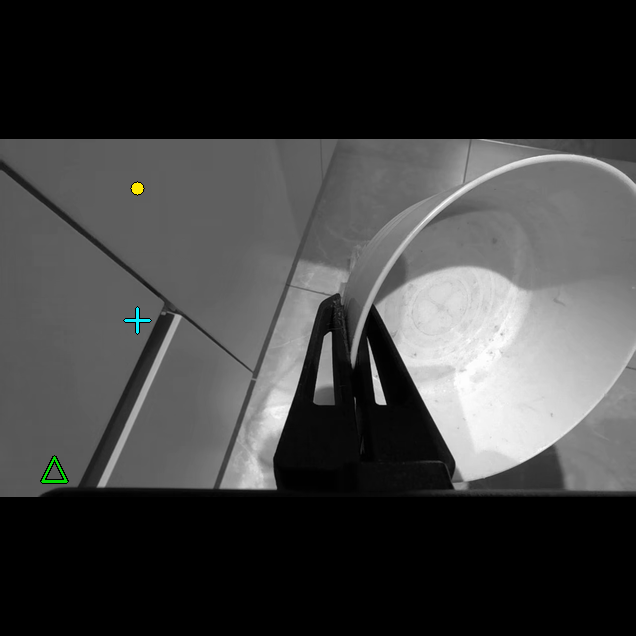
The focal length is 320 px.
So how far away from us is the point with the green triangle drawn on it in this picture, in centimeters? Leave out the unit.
22.7
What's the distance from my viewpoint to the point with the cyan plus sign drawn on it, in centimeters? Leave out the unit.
27.1
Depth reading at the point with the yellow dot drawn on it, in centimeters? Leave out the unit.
23.6
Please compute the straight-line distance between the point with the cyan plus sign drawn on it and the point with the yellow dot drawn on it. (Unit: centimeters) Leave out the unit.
10.4
